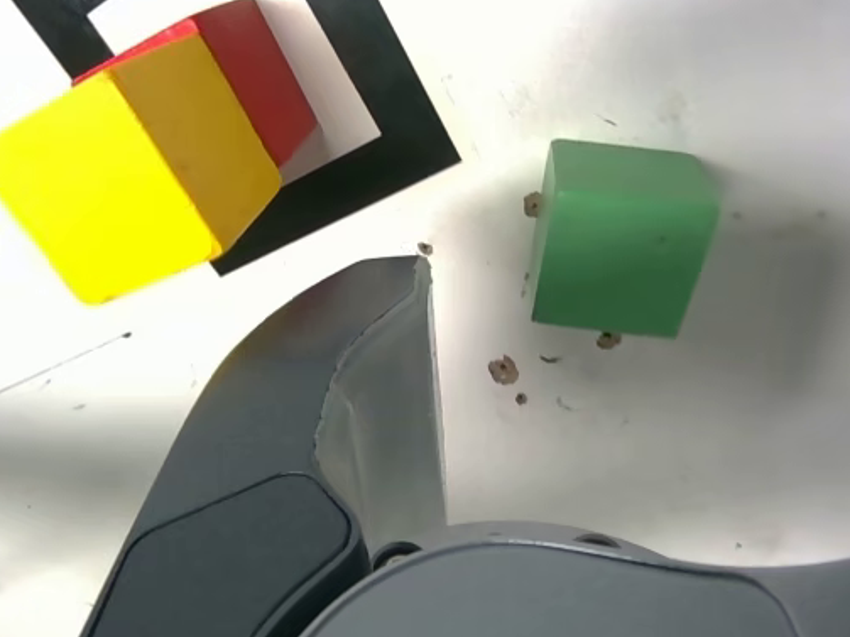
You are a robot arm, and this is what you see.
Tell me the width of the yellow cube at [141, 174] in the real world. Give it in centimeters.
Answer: 5.4 cm
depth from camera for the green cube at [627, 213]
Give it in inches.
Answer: The camera is 6.3 in from the green cube at [627, 213].
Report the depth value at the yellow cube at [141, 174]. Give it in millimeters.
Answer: 128 mm, roughly.
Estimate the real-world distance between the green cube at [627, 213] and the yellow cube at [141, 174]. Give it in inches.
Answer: About 4.3 in apart.
